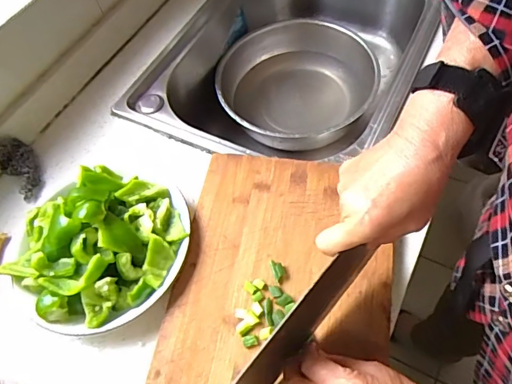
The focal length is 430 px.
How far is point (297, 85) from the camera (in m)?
0.757
